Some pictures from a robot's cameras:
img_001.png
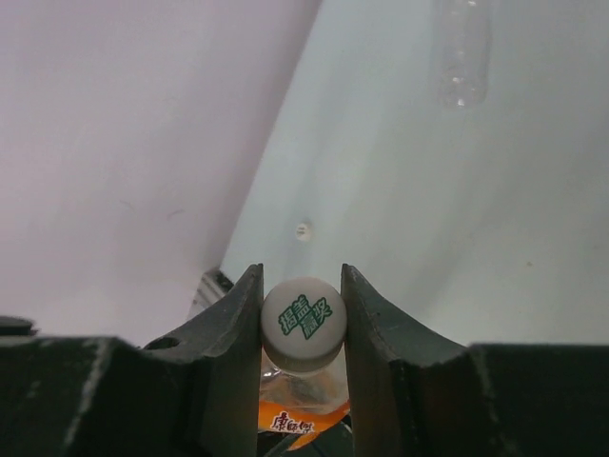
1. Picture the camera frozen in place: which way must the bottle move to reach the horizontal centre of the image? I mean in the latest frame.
left
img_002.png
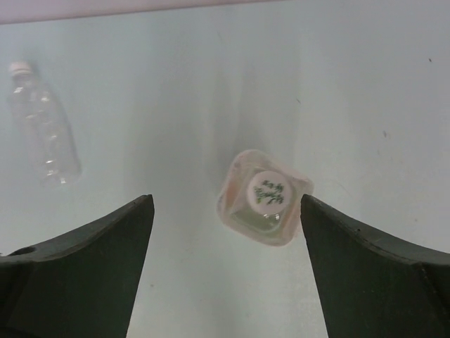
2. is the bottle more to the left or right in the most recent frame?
left
